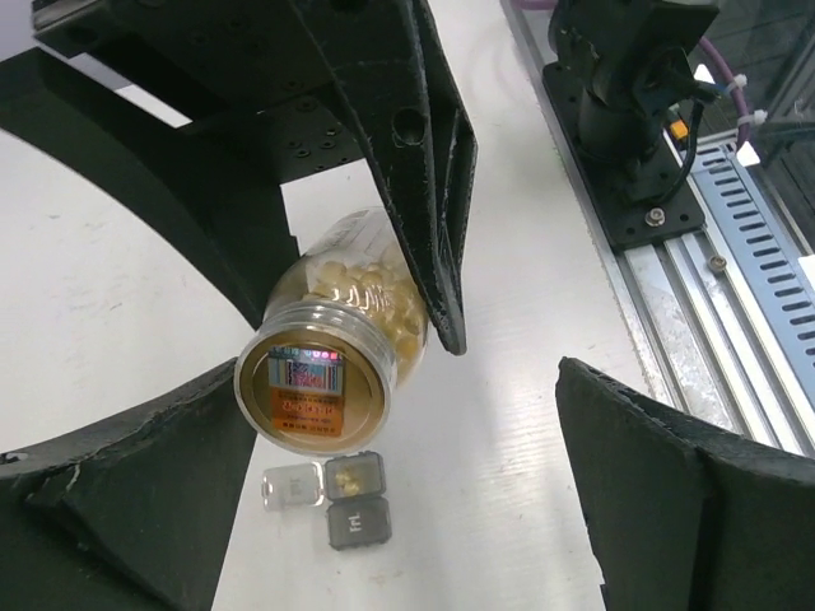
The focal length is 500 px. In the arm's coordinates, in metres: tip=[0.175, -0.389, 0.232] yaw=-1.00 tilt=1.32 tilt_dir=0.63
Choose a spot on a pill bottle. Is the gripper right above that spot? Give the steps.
Pill bottle: at (340, 340)
Going straight down, the gripper lands at: (408, 370)
Offset right in the picture ≈ -0.010 m
Offset up in the picture ≈ -0.002 m
Picture right, in the arm's axes = (cos(yaw), sin(yaw)) = (cos(-1.00), sin(-1.00)) = (0.540, -0.841)
Picture up, in the arm's axes = (-sin(yaw), cos(yaw)) = (0.841, 0.540)
Move = offset right · picture right + offset up · picture up = -0.010 · (0.540, -0.841) + (-0.002) · (0.841, 0.540) = (-0.007, 0.007) m
Target = tip + move = (0.175, -0.389) + (-0.007, 0.007) = (0.168, -0.382) m
Length of the move = √((-0.007)² + 0.007²) = 0.010 m
Lined up (within 0.02 m)? 0.010 < 0.02, so yes
